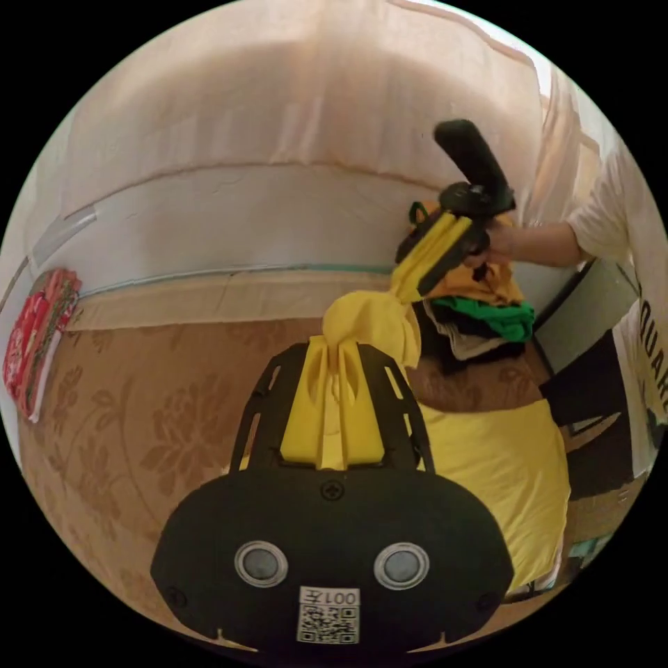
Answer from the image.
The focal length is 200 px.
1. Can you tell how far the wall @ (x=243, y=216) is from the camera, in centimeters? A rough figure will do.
41 cm.
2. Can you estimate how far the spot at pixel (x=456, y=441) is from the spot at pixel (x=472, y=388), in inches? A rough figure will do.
6 in.
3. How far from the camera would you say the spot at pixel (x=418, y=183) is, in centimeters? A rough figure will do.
38 cm.
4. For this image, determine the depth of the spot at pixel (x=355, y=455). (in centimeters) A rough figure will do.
6 cm.
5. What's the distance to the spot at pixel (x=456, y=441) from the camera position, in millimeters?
315 mm.
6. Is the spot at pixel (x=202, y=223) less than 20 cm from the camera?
No.
